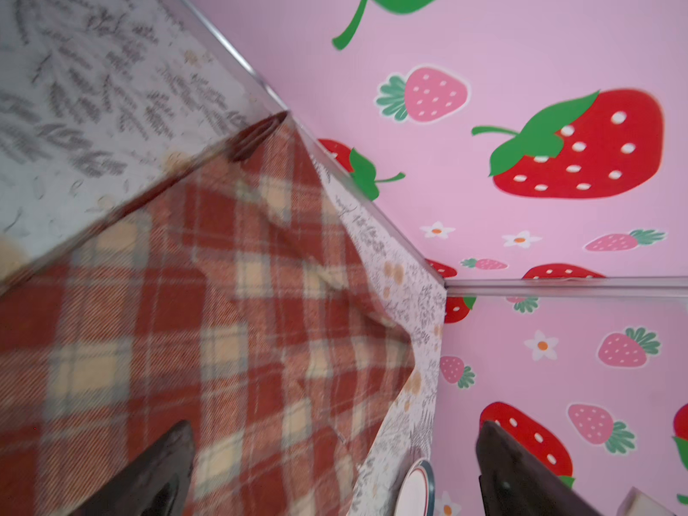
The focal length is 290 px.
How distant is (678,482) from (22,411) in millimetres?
835

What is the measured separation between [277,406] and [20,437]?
0.620 feet

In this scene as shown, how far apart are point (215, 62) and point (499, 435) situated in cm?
34.6

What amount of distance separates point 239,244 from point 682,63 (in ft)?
1.359

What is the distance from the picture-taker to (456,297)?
2.629ft

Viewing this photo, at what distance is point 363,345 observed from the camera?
43.1 cm

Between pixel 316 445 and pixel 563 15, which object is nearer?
pixel 563 15

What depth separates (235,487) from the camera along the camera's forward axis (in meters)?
0.254

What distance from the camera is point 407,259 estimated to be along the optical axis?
0.585m

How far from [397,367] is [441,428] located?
331mm

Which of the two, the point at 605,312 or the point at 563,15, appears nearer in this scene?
the point at 563,15

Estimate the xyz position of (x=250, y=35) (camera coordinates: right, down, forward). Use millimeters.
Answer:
(-96, -212, 302)

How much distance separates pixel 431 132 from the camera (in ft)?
1.209

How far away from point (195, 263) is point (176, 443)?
19.7 cm

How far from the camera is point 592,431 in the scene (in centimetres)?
54.3

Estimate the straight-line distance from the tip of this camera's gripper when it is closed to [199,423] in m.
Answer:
0.194

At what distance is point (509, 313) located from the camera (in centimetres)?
70.7

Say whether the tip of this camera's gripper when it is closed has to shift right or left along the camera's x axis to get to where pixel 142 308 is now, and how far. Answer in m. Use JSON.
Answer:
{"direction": "left", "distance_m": 0.155}

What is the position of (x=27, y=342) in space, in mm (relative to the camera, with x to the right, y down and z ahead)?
(-198, 49, 172)

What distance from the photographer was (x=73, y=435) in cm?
18.2

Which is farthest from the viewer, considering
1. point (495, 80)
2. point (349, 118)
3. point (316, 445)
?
point (349, 118)

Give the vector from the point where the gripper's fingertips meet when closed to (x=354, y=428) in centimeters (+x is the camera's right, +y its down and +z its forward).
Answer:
(1.7, 17.7, 31.7)

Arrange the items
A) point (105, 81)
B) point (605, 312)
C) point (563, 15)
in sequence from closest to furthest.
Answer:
point (105, 81)
point (563, 15)
point (605, 312)

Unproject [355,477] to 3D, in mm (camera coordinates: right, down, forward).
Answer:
(16, 300, 407)

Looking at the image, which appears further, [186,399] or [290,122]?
[290,122]

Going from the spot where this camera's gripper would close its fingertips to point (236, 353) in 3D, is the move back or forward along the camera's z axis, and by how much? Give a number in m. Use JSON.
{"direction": "forward", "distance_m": 0.176}

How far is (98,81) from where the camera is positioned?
0.691 feet
